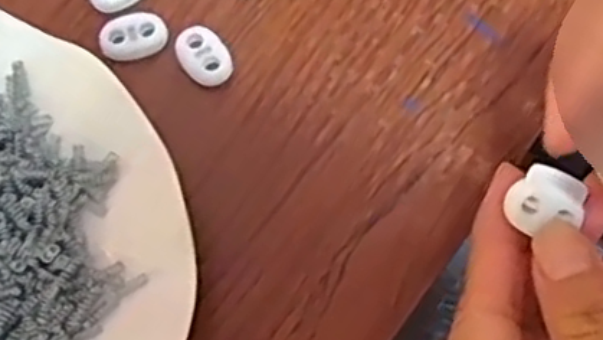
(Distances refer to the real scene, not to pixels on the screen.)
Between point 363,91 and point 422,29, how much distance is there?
3.1 cm

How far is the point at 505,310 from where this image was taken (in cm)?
22.9

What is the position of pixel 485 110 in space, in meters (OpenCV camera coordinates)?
(0.063, -0.020, 0.292)

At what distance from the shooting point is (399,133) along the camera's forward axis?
0.952 feet

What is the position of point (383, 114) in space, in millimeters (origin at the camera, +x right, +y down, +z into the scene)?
(28, -19, 292)

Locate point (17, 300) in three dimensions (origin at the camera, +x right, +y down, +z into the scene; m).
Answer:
(-0.082, 0.038, 0.258)

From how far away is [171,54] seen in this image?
29.7cm

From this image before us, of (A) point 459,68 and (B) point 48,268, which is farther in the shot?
(A) point 459,68

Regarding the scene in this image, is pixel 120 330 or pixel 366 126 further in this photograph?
pixel 366 126

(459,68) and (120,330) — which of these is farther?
(459,68)

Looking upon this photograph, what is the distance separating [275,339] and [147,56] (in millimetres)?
105

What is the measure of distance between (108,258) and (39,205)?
2.7cm

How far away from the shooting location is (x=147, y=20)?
0.30 meters

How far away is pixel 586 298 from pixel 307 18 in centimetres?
14.0

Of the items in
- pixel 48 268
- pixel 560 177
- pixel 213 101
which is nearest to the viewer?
pixel 560 177

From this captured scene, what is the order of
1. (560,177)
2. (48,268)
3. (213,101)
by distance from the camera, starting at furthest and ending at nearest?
1. (213,101)
2. (48,268)
3. (560,177)

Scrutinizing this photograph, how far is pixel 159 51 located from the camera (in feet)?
0.97

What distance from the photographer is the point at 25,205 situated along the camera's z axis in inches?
10.41

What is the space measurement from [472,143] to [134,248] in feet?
0.38

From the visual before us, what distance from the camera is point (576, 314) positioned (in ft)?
0.72

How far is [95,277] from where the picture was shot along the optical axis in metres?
0.26

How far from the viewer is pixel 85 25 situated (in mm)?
306

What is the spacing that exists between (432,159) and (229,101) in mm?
70
